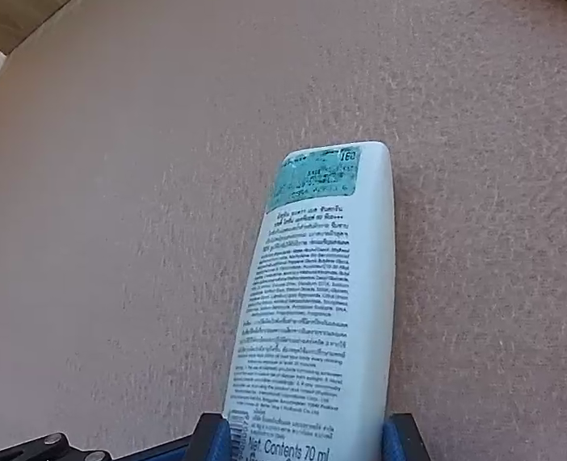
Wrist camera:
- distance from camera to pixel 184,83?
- Approximately 25.4 centimetres.
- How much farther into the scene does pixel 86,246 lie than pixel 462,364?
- Estimated 13.3 centimetres.
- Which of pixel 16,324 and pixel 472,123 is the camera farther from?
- I think pixel 16,324.
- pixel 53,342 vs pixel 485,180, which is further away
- The more distant is pixel 53,342.
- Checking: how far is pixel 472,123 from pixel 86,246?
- I get 20.0 centimetres.
